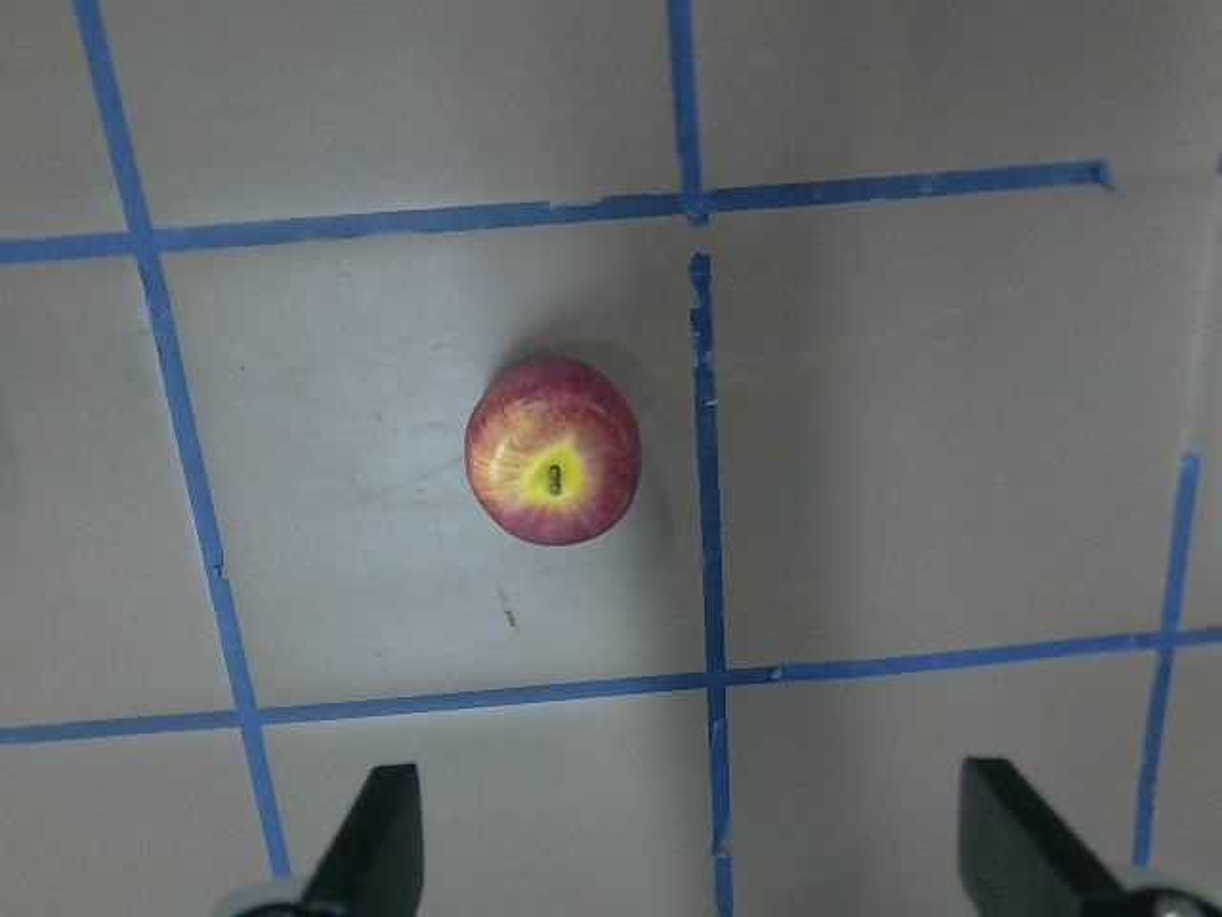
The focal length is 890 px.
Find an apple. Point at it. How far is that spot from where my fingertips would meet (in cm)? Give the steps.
Where the fingertips would meet: pixel (684, 779), depth ≈ 16.0 cm
Apple: pixel (554, 440), depth ≈ 35.0 cm
Forward = object depth − fingertip depth = 35.0 − 16.0 = 19.0 cm
Right of the fingertips ≈ -3.7 cm
Down from the fingertips ≈ -6.6 cm
Total distance = √(forward² + right² + down²) = √(19.0² + (-3.7)² + (-6.6)²) = 20.5 cm
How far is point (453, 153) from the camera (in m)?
0.377
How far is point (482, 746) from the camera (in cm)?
46.9
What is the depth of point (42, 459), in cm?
40.9
